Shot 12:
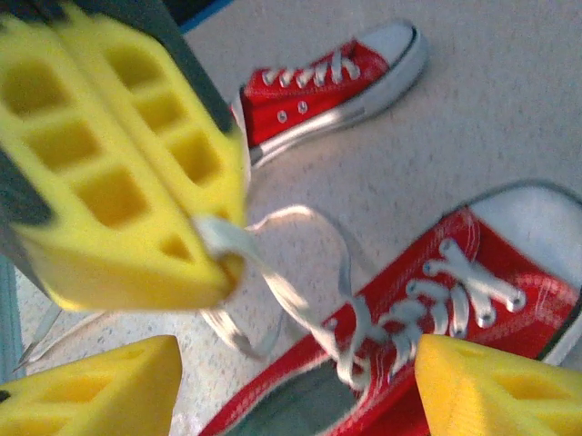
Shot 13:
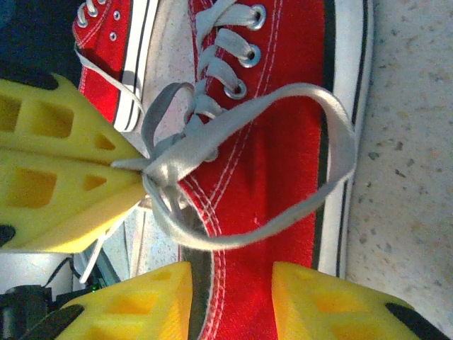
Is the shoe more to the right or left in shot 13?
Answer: left
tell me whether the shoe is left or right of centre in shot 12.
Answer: right
